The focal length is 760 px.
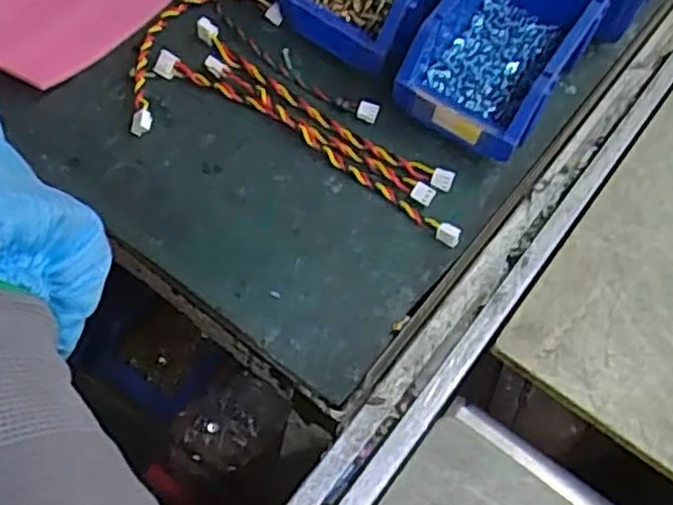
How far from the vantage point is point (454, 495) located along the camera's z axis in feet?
1.53

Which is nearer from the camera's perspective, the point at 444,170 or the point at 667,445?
the point at 667,445

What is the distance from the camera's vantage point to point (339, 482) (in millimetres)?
472

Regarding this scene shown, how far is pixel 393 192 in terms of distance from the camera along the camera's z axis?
55.6cm

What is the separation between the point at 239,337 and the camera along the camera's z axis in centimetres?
48.8

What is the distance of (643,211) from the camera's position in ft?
1.97

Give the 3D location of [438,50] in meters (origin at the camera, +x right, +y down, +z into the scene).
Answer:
(0.080, -0.159, 0.594)

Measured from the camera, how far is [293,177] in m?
0.55

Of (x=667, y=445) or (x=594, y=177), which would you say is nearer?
(x=667, y=445)

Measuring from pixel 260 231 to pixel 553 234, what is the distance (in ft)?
0.74

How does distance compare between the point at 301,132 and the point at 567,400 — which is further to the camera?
the point at 301,132

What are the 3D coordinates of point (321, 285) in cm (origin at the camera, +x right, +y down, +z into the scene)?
(-1.0, 2.2, 51.0)

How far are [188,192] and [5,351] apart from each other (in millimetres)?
289

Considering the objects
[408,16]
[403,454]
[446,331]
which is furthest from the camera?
[408,16]

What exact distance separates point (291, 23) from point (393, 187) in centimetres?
16.9

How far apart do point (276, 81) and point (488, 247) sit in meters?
0.21

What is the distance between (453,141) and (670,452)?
26.4 cm

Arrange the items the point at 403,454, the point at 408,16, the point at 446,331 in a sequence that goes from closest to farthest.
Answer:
the point at 403,454 < the point at 446,331 < the point at 408,16

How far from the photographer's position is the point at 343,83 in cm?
59.3

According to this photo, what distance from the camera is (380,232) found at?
54.1cm

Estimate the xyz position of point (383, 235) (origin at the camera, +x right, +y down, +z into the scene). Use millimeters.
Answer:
(34, -12, 541)

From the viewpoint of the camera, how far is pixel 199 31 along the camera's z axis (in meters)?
0.60

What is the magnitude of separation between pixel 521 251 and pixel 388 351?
0.477 ft
